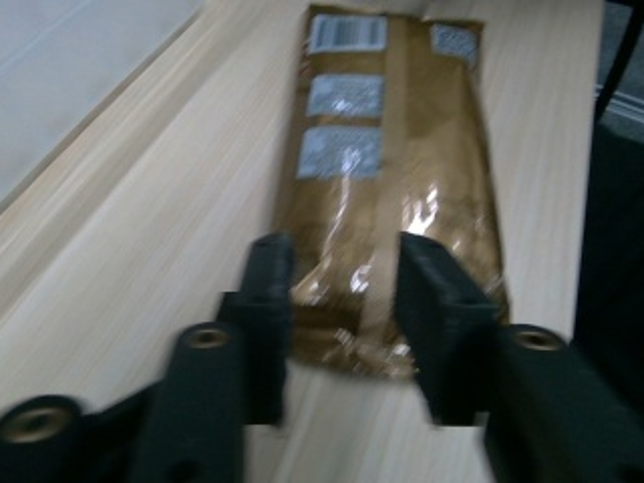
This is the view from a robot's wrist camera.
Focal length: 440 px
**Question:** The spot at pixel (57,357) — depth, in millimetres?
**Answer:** 143 mm.

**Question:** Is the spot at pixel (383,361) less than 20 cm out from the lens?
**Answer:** Yep.

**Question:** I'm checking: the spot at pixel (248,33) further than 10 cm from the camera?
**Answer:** Yep.

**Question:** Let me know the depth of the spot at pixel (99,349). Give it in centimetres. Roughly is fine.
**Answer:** 15 cm.

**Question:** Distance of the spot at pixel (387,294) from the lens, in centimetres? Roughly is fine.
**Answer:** 14 cm.

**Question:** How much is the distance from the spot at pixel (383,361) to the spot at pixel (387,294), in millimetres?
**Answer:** 21 mm.

